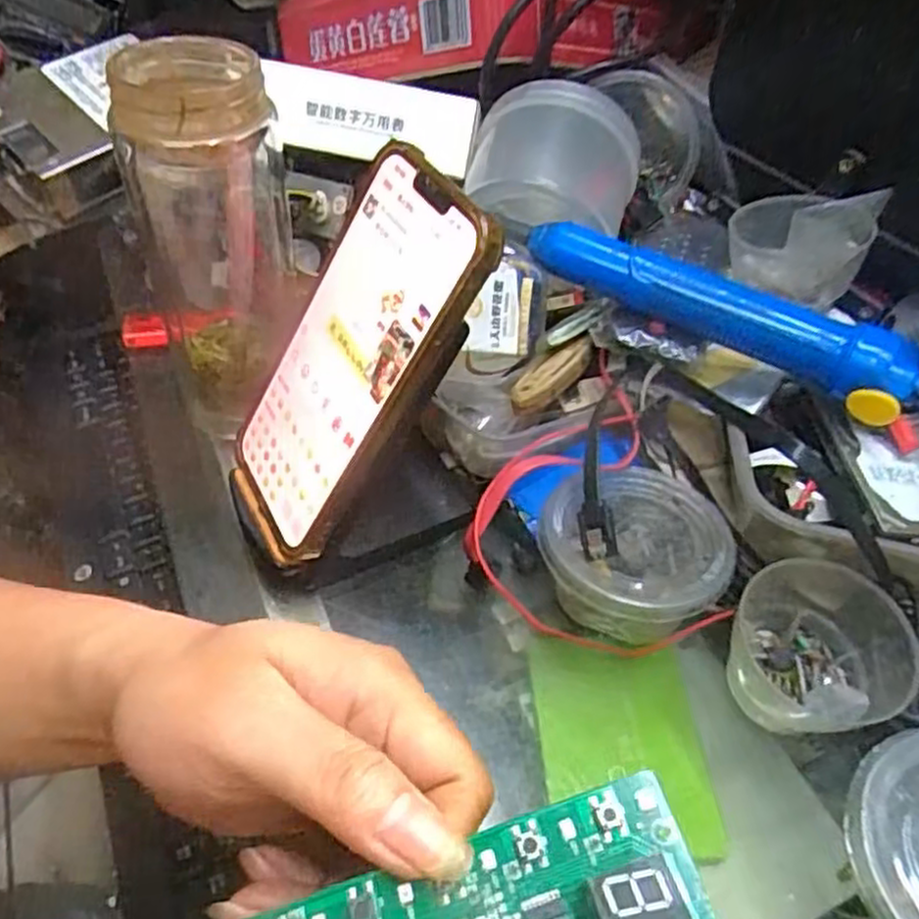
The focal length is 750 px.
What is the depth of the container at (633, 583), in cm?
33.3
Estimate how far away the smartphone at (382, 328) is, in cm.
30.7
